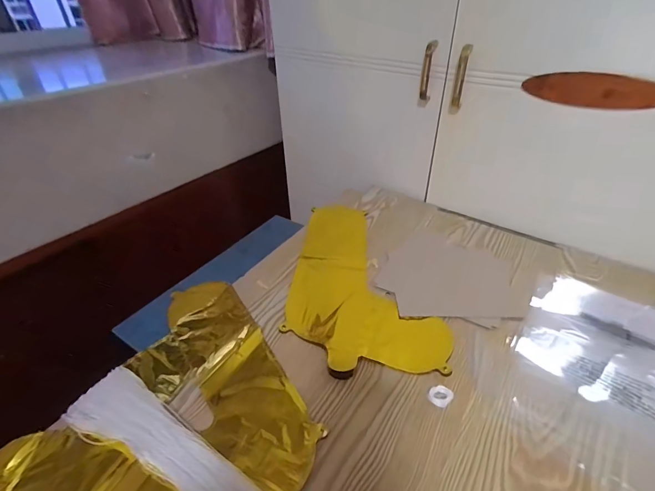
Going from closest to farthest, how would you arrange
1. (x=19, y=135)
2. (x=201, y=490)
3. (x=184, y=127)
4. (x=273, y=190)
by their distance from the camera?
(x=201, y=490), (x=19, y=135), (x=184, y=127), (x=273, y=190)

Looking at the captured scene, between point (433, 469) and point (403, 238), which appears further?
point (403, 238)

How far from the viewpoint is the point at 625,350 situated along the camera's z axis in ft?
1.583

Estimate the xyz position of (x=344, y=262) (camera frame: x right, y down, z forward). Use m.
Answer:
(0.030, 0.032, 0.643)

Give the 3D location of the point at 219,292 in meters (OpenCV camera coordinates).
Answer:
(-0.189, 0.082, 0.612)

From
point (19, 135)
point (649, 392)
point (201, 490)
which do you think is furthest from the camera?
point (19, 135)

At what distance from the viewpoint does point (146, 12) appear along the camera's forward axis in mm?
1433

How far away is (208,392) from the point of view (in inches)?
17.72

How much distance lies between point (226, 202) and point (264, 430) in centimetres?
85.5

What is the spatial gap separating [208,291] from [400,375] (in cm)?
34.4

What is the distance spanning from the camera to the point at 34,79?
5.090 feet

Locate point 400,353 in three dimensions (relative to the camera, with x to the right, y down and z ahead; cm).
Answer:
(10.1, 15.1, 48.8)

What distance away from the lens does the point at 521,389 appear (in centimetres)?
44.6

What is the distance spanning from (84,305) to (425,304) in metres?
0.788

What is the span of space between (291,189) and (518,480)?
0.913m

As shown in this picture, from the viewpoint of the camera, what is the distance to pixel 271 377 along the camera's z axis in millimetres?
465

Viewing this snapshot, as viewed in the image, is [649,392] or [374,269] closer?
[649,392]

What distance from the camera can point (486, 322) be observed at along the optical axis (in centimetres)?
54.0

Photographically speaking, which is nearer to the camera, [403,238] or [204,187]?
[403,238]

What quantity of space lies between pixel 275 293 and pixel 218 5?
3.440ft

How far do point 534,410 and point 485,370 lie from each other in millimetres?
67

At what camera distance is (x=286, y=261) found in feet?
2.133

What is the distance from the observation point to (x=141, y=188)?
931 millimetres
